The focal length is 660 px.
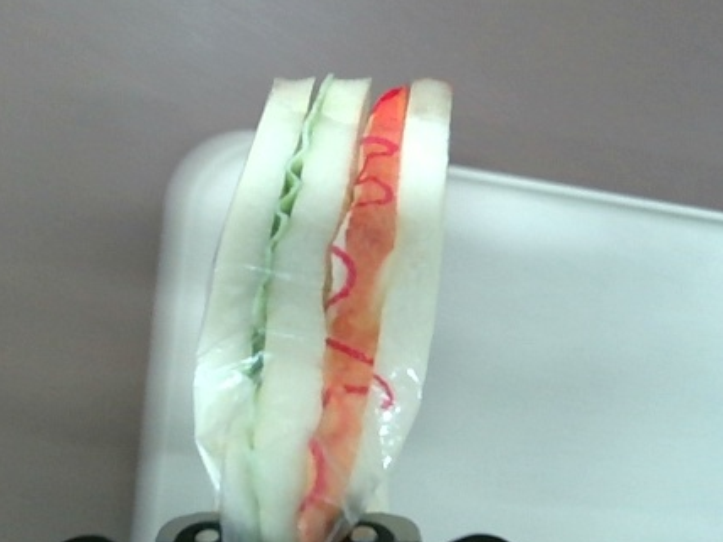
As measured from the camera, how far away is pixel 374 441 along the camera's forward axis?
0.12 m

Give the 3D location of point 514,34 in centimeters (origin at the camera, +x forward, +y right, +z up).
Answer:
(27.1, 6.3, 9.7)

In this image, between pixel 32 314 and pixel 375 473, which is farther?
pixel 32 314

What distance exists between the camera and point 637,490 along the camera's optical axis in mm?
322

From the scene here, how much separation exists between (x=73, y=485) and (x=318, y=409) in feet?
0.76

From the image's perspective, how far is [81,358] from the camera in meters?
0.29

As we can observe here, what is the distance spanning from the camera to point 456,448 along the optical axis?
0.31 m

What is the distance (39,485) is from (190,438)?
75 mm

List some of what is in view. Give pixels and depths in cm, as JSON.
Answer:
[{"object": "tray", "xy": [651, 419], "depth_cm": 31.4}, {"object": "sandwich", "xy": [328, 352], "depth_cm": 12.9}]

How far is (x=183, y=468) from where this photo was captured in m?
0.30

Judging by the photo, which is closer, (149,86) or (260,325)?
(260,325)

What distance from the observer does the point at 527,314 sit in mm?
297

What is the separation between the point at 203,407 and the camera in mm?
132

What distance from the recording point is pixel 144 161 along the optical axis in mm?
271

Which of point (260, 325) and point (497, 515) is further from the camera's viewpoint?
point (497, 515)

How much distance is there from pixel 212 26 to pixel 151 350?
140 millimetres

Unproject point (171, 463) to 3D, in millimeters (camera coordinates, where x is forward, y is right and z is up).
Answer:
(300, -88, -89)

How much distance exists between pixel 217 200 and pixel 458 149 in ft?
0.34
